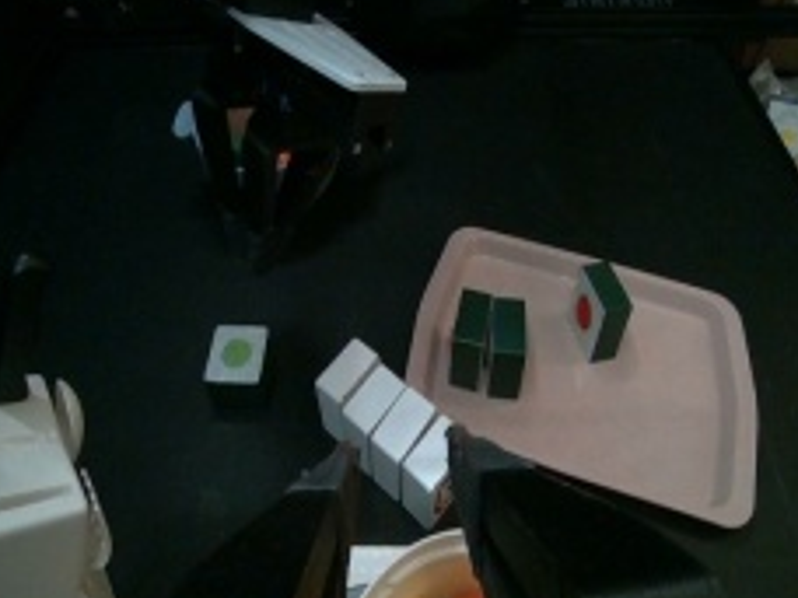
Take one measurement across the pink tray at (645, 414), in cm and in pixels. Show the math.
Physical span ≈ 24.4 cm
Edge pixels: (423, 309), (757, 423)
Span in pixels = √((757 − 423)² + (423 − 309)²) = 353 px
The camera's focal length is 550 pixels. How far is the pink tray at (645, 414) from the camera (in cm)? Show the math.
Depth = focal length × physical span ÷ span in pixels = 550 × 24.4 ÷ 353 = 38.0 cm
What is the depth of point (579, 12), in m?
0.646
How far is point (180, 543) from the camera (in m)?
0.356
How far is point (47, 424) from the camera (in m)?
0.240
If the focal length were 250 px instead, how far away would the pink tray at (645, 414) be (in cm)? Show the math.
Depth = focal length × physical span ÷ span in pixels = 250 × 24.4 ÷ 353 = 17.3 cm
